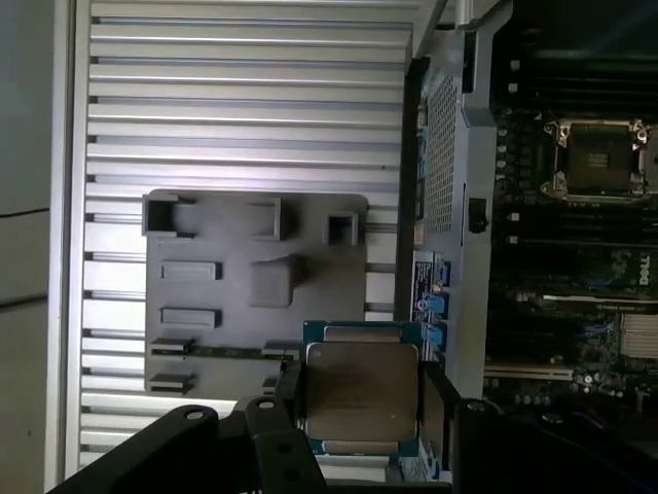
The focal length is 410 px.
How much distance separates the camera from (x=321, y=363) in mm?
156

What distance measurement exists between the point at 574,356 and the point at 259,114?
381 mm

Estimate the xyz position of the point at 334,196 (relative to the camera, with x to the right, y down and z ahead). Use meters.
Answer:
(0.005, -0.055, 0.398)

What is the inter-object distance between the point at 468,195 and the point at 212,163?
271 mm

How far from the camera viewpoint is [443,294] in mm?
258

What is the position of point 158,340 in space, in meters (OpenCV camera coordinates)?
(-0.167, 0.086, 0.396)

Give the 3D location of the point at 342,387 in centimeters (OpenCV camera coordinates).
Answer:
(0.5, 5.2, 15.6)

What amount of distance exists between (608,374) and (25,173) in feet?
5.121

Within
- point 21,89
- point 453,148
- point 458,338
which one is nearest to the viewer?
point 458,338

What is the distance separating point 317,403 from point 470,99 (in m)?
0.194

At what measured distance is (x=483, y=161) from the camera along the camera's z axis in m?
0.228

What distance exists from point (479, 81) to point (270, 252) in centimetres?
23.9

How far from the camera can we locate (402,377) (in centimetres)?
15.5

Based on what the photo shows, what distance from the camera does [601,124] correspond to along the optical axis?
37.1cm

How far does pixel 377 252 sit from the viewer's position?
404 millimetres

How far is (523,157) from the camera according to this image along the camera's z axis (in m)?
0.369

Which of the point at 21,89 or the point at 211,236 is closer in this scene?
the point at 211,236

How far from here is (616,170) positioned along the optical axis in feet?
1.215

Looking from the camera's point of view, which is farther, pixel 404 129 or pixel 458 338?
pixel 404 129

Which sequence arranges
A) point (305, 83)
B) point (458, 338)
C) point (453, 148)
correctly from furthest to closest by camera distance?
point (305, 83)
point (453, 148)
point (458, 338)

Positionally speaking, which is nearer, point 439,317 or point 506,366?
point 439,317

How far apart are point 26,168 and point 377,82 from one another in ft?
4.390

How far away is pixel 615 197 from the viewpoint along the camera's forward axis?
372 millimetres
